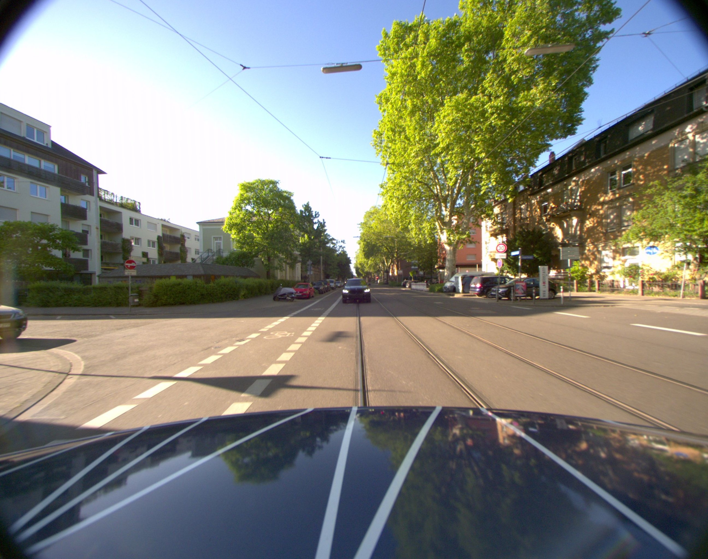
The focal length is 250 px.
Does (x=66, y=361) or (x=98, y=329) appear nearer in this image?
(x=66, y=361)

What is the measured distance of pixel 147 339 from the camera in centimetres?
780

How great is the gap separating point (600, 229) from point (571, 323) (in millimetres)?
21444

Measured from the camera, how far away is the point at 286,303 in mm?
18818

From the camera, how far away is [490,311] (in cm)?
1214

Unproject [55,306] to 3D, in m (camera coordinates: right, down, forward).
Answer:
(-20.46, 1.63, 16.95)

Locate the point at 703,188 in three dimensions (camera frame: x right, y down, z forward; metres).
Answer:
(19.08, -5.11, 13.62)

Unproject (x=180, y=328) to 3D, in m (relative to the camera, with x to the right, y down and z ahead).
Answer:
(-6.65, 1.75, 9.46)

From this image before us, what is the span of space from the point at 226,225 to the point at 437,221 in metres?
24.5

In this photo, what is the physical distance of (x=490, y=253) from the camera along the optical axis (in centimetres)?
4160

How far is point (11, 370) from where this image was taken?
5.02 metres

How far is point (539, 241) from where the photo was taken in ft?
91.0

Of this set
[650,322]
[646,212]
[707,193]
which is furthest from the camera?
[646,212]

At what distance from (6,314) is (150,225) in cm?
3986

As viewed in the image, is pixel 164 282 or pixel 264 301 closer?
pixel 164 282

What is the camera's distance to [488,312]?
12079 mm

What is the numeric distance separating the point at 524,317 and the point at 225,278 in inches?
806

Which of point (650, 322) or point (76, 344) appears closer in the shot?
point (76, 344)

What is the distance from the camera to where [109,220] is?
32.5 m

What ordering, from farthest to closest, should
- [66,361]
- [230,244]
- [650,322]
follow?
[230,244] > [650,322] > [66,361]

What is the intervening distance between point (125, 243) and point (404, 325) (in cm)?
4285

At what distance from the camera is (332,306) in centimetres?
1609

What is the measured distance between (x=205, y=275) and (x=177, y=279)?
2.12 meters
